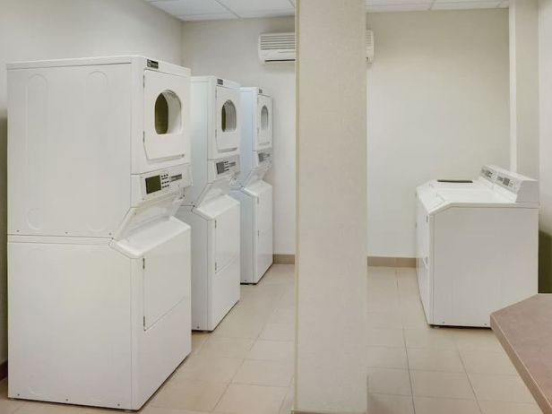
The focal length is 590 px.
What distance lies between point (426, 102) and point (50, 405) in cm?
454

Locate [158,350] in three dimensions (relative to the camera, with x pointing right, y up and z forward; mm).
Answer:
(-658, -804, 3295)

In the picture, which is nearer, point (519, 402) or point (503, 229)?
point (519, 402)

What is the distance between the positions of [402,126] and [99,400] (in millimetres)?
4201

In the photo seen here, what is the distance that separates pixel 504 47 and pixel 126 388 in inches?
191

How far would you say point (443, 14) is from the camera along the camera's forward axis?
19.3ft

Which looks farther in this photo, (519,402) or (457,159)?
(457,159)

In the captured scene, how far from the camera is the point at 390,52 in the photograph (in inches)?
237

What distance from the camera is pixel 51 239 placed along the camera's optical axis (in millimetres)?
3121

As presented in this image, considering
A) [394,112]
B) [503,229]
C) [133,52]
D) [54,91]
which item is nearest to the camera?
[54,91]

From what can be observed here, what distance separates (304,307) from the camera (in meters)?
2.87

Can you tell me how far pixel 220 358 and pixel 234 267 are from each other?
1103mm

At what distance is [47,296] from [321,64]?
1.85m

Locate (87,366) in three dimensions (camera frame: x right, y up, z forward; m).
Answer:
(-0.99, -0.84, 3.10)

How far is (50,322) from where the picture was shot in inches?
123

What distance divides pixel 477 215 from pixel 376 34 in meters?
2.63

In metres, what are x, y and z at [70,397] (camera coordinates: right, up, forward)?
(-1.09, -1.01, 3.13)

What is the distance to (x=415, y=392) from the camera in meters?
3.28

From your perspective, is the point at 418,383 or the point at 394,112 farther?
the point at 394,112

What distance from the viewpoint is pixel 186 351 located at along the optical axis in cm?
375

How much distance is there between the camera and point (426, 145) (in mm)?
6102

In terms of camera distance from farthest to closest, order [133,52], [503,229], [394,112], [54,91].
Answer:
[394,112] → [133,52] → [503,229] → [54,91]

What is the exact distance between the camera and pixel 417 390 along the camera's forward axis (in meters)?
3.30
